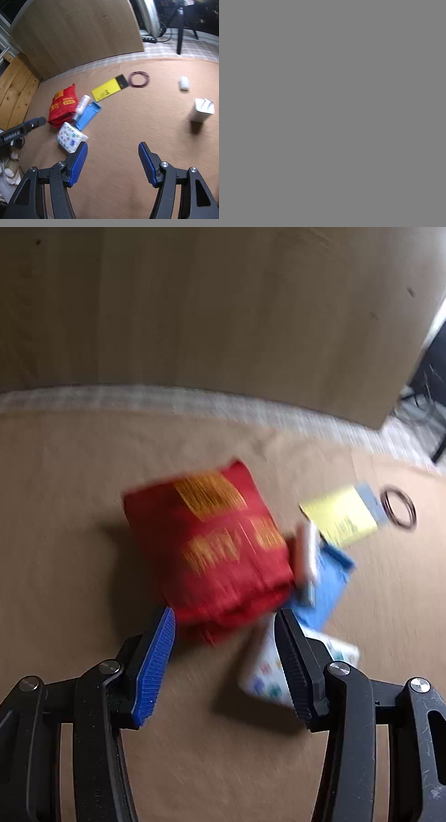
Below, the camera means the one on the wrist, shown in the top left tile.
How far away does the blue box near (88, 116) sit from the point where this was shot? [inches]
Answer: 10.0
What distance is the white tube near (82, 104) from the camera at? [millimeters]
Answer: 262
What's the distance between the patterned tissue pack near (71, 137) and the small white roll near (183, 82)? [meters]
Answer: 0.284
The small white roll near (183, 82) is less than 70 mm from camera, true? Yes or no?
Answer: no
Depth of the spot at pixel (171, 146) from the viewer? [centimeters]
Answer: 15.4
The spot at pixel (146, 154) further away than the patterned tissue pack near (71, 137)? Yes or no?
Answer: no
